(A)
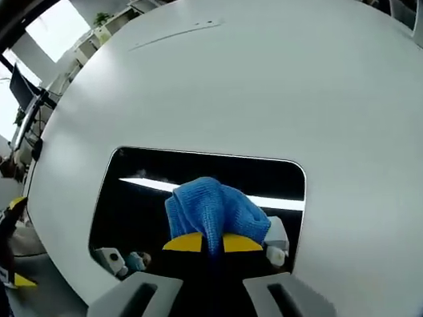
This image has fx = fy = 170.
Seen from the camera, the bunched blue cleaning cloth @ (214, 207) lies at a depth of 101 mm.
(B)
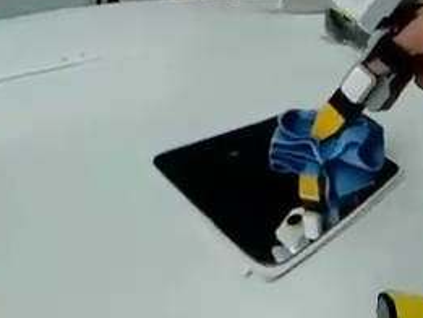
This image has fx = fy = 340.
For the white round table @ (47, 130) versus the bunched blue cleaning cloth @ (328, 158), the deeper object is the white round table.
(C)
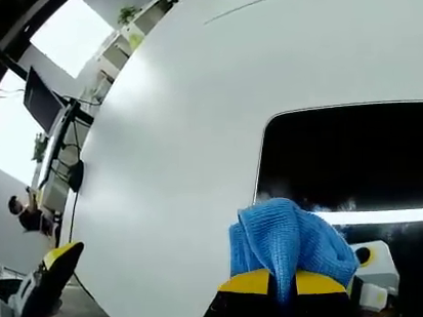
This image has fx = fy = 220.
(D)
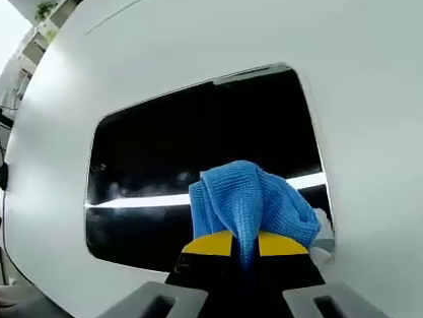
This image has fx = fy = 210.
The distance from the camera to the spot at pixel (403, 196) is 100 mm.
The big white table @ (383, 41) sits 130 mm from the camera.
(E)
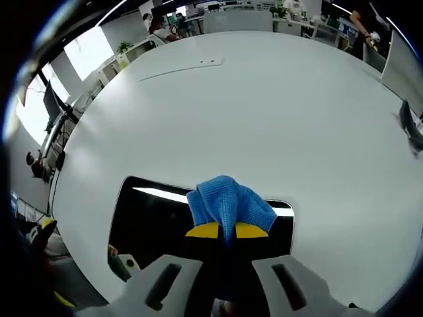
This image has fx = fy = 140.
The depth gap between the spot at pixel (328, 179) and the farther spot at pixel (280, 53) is 190 mm.
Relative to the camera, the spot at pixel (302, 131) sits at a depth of 168 mm.
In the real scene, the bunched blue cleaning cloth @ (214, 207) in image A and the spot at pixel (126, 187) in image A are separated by 124 mm, point to point.
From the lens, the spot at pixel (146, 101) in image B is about 454 mm away.
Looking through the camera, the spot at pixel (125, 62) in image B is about 586 mm away.
